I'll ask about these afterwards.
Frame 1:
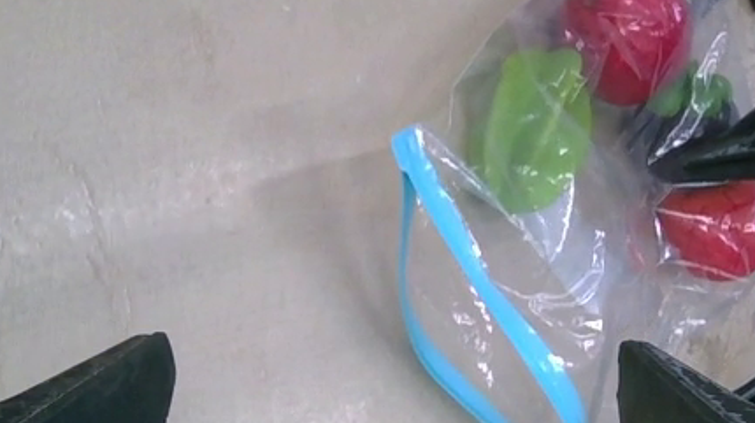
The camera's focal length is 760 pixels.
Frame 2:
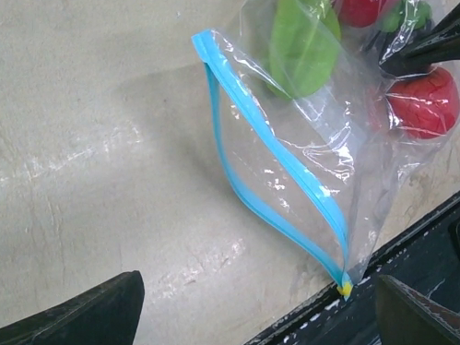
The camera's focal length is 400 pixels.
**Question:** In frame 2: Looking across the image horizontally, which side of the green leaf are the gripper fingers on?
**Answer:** Left.

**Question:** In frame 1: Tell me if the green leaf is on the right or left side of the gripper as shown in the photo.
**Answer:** Right.

